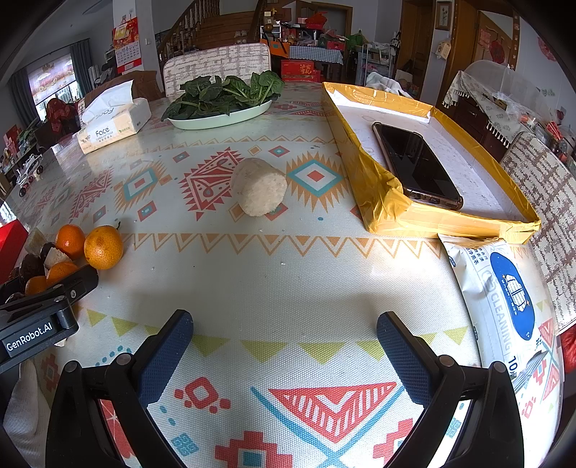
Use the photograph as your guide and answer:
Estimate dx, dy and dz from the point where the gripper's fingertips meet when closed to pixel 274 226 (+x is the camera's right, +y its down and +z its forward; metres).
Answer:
(-0.009, -0.052, 0.027)

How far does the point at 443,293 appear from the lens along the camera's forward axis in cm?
12.2

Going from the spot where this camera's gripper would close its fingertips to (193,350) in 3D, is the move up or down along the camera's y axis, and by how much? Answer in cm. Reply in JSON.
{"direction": "down", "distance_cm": 1.9}

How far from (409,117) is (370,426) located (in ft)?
1.517

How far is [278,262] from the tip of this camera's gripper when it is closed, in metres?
0.029

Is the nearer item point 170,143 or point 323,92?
point 170,143

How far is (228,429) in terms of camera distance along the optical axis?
80 millimetres

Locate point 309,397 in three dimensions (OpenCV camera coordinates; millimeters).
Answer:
(12, 74, 91)

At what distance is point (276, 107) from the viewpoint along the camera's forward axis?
31.3 cm

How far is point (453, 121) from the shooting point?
0.816 ft

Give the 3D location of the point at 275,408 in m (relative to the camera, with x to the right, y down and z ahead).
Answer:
(-0.004, 0.078, 0.088)

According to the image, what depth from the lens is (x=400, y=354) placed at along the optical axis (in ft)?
0.260

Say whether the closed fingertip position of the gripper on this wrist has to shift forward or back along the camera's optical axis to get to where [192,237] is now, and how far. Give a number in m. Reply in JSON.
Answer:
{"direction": "forward", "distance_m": 0.021}

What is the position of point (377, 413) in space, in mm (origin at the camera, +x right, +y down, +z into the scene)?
(48, 84, 83)

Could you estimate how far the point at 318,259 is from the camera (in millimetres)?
140

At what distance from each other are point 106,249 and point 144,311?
53 millimetres

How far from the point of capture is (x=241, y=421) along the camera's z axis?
3.26 inches

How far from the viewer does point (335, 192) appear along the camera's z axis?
179mm

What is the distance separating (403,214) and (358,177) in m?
0.053

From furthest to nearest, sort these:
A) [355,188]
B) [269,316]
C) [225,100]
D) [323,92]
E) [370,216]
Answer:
1. [323,92]
2. [225,100]
3. [355,188]
4. [370,216]
5. [269,316]

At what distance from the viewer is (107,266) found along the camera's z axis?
121 mm

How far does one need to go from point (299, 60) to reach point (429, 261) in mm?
2133

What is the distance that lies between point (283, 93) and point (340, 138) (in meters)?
0.275

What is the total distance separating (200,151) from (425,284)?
0.845 feet

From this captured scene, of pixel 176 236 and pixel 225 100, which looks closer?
pixel 176 236

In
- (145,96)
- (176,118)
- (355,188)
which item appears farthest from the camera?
(145,96)

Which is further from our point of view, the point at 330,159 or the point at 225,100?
the point at 225,100
